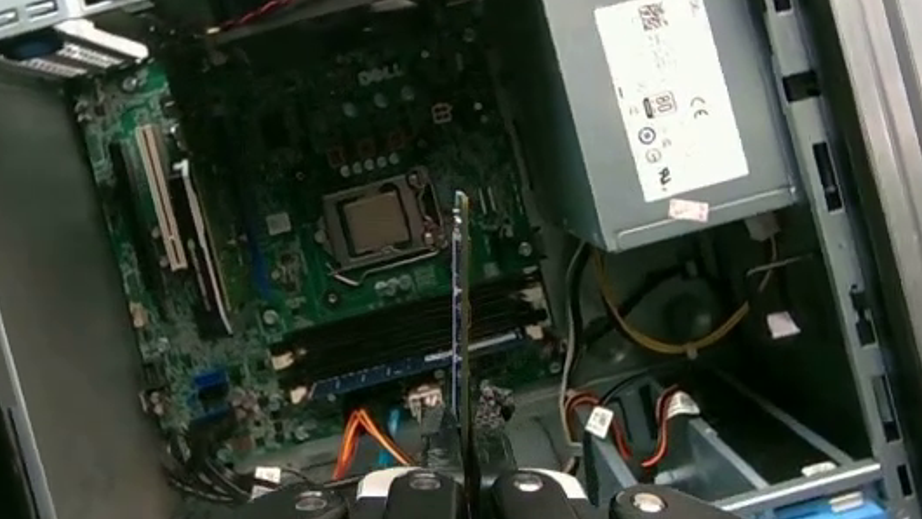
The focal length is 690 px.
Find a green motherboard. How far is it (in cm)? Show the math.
Pixel: (279, 190)
Opposite edges: (124, 280), (521, 181)
Apparent size = √((521 − 124)² + (280 − 181)²) = 409 px
Real size ≈ 24.3 cm
Distance = focal length × real size ÷ apparent size = 690 × 24.3 ÷ 409 = 41.0 cm
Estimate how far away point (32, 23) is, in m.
0.252
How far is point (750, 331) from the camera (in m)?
0.394
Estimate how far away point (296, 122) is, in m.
0.410
